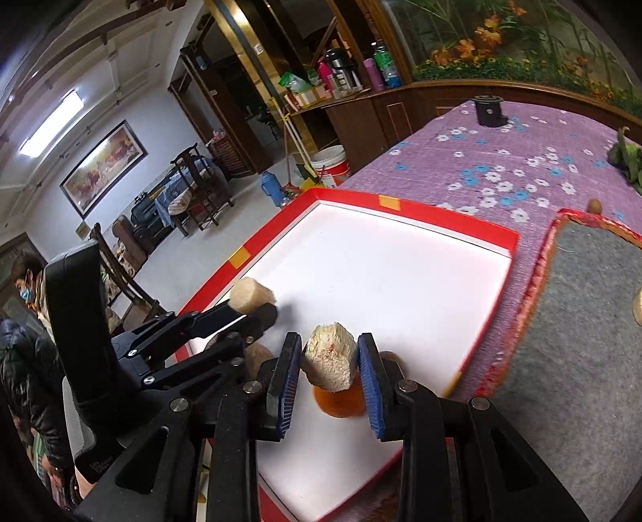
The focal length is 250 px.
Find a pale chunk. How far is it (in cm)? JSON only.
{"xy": [328, 361], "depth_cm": 10.6}
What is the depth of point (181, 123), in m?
3.608
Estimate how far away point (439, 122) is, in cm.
41.6
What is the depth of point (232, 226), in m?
2.501
